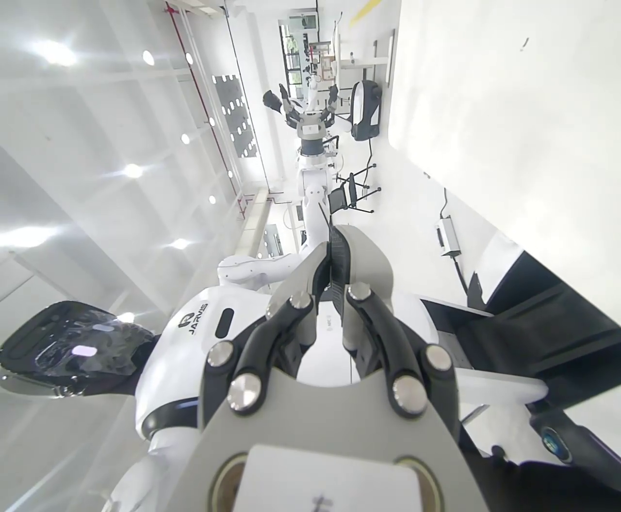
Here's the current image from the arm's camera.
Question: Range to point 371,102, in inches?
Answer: 103.4 inches

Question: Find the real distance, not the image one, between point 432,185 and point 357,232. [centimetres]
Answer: 187.7 centimetres

